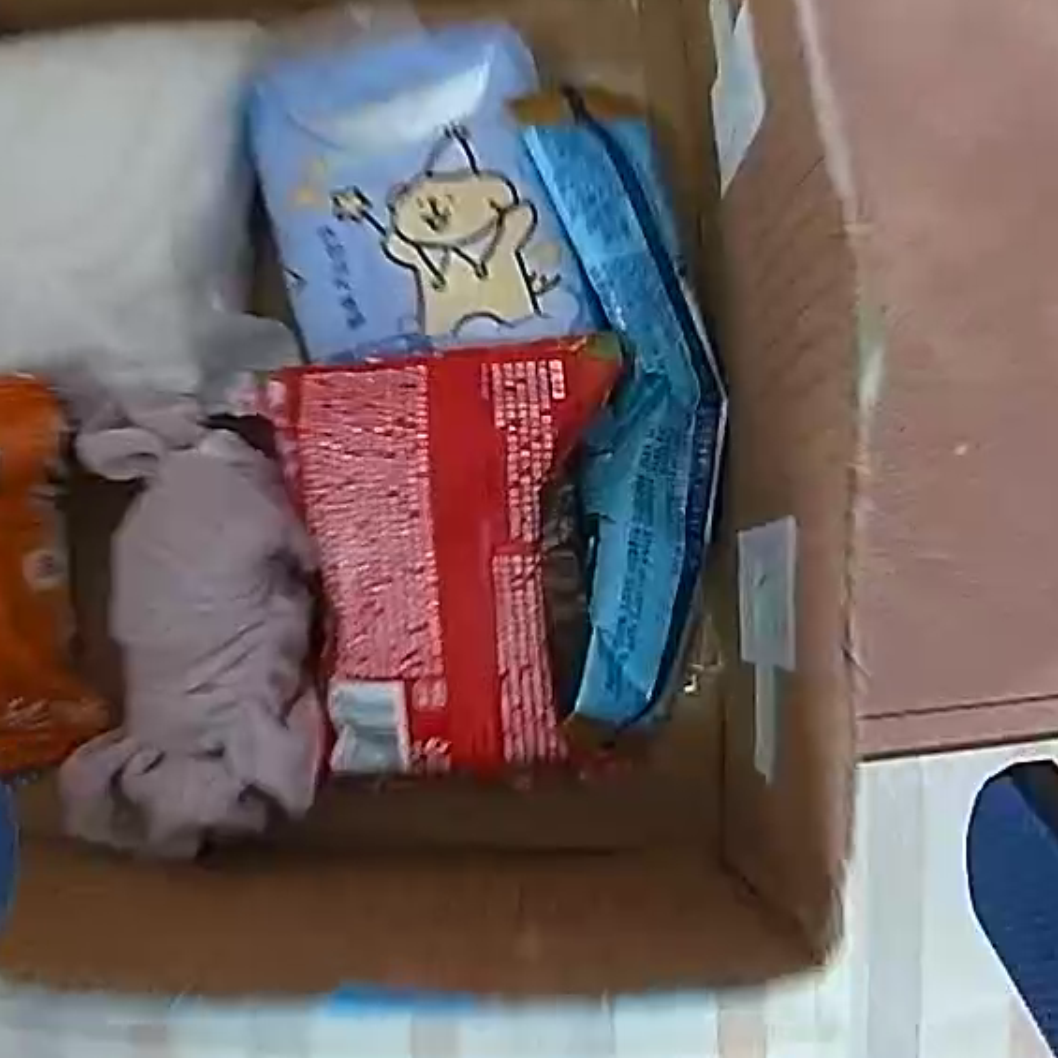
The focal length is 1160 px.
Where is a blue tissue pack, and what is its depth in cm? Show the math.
Position in the image: (407, 210)
Endpoints: (275, 232), (531, 167)
Size in pixels = sqrt((531 - 275)^2 + (232 - 167)^2) = 264 px
True size ≈ 6.2 cm
Depth = focal length * true size / size in pixels = 1160 * 6.2 / 264 = 27.2 cm
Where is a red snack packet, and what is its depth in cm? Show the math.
Position in the image: (418, 463)
Endpoints: (437, 353), (488, 769)
Size in pixels = sqrt((488 - 437)^2 + (769 - 353)^2) = 419 px
True size ≈ 9.2 cm
Depth = focal length * true size / size in pixels = 1160 * 9.2 / 419 = 25.5 cm
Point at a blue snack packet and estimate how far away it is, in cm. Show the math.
Position in the image: (658, 446)
Endpoints: (604, 99), (661, 697)
Size in pixels = sqrt((661 - 604)^2 + (697 - 99)^2) = 601 px
True size ≈ 14.6 cm
Depth = focal length * true size / size in pixels = 1160 * 14.6 / 601 = 28.2 cm
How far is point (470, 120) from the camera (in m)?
0.270
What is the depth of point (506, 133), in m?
0.270
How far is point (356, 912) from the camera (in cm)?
22.1
